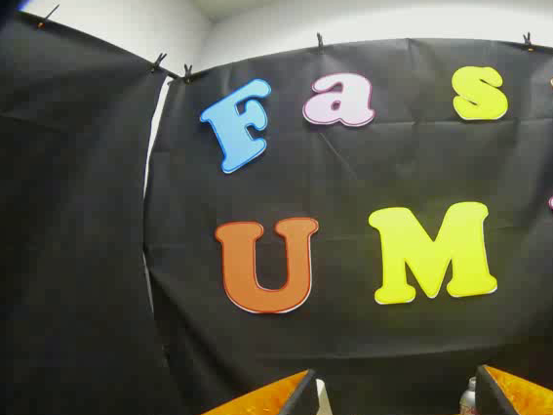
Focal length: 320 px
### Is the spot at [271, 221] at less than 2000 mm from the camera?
Yes.

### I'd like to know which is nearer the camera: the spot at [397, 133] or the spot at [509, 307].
spot at [509, 307]

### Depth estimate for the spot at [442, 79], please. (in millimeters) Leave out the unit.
735

